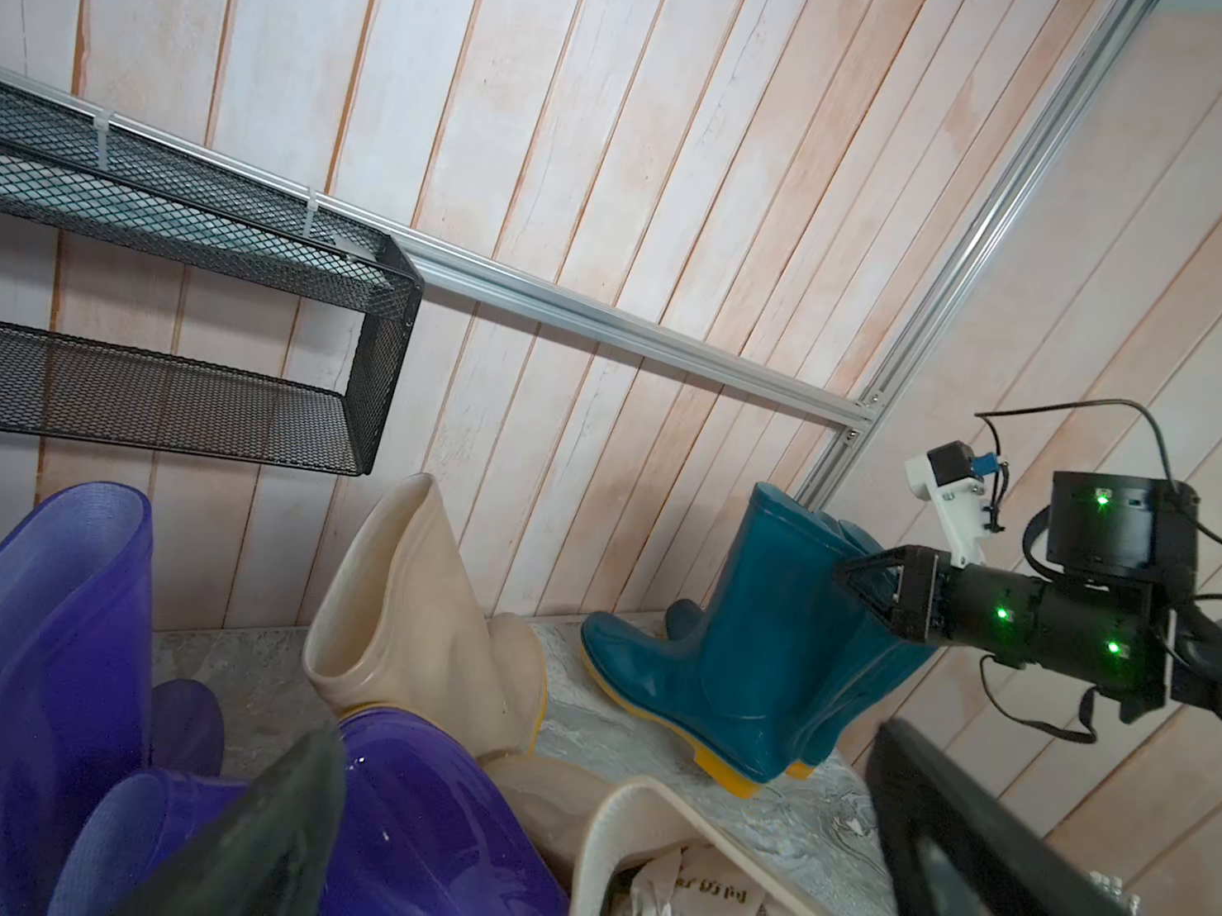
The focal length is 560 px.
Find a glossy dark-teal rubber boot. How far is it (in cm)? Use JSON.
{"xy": [777, 659], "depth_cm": 55.5}
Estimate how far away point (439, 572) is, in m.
0.383
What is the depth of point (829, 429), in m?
0.851
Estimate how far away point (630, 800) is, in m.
0.170
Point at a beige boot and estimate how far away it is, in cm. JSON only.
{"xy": [402, 645], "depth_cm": 31.1}
